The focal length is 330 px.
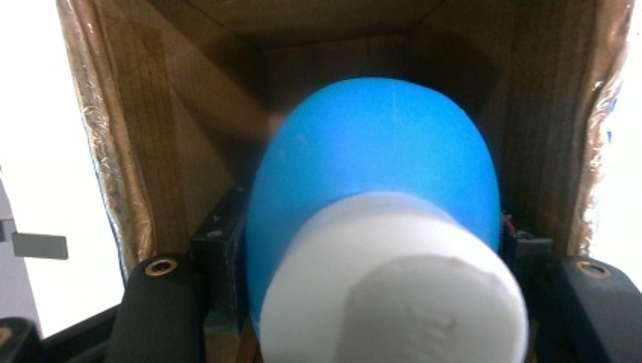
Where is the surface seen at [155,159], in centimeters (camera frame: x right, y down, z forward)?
(-3.9, -0.5, 7.8)

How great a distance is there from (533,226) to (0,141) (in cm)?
36.0

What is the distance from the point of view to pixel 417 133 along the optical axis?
7.4 cm

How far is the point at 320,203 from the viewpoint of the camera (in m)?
0.07

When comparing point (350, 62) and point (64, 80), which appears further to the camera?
point (64, 80)

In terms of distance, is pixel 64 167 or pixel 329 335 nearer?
pixel 329 335

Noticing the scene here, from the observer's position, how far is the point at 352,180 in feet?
0.23

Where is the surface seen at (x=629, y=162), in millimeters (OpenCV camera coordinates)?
(212, -14, 225)

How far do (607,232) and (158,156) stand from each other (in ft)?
0.97

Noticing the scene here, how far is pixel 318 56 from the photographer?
220 mm

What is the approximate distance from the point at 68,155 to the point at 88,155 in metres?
0.02

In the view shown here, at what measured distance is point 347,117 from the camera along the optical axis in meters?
0.07

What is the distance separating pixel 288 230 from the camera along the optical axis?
74mm

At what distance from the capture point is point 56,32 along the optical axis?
23.9cm

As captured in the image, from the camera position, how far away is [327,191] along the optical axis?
7.2cm

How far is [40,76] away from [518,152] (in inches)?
12.52

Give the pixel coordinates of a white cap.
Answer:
[379,220]

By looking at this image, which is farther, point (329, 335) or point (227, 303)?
point (227, 303)
